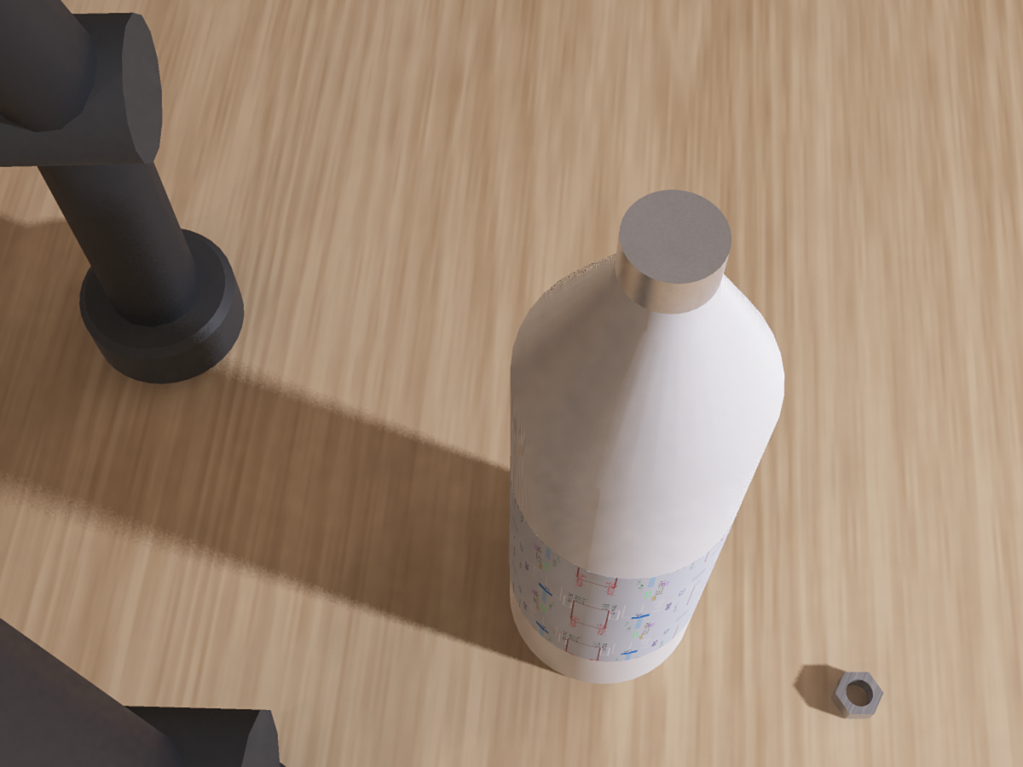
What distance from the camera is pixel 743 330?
379 mm

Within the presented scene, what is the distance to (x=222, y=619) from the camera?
0.61m

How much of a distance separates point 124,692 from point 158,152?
0.31 m

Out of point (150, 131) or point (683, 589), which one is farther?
point (150, 131)

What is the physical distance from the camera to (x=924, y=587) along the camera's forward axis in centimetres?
62.1

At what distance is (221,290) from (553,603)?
255 millimetres

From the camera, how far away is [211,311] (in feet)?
2.13

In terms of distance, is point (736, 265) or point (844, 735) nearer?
point (844, 735)

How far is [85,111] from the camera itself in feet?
1.62

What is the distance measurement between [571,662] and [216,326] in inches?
9.66

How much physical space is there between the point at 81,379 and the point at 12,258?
0.293ft

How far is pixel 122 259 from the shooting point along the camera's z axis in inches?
23.24

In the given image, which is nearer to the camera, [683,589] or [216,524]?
[683,589]

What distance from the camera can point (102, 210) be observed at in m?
0.56

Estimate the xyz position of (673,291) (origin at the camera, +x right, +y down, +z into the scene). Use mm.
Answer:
(43, -24, 339)

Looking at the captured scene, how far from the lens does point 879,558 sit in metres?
0.63

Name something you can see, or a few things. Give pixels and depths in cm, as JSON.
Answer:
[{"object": "bottle", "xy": [633, 440], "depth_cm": 38.0}]

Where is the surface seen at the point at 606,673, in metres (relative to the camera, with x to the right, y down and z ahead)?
(0.043, 0.132, 0.583)
